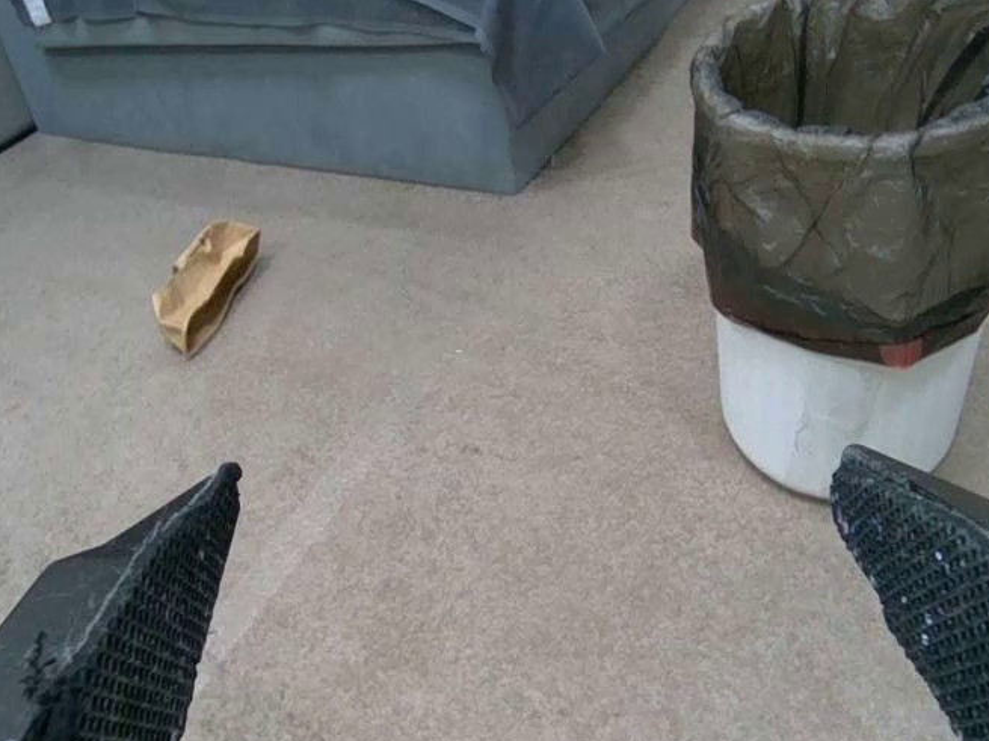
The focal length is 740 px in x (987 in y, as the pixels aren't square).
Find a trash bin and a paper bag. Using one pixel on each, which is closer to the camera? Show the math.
Trash bin: pixel (849, 411), depth ≈ 58.5 cm
Paper bag: pixel (201, 284), depth ≈ 106.2 cm
Depths: 58.5 < 106.2
Closer: trash bin
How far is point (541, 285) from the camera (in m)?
0.958
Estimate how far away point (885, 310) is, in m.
0.511
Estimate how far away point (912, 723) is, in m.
0.501
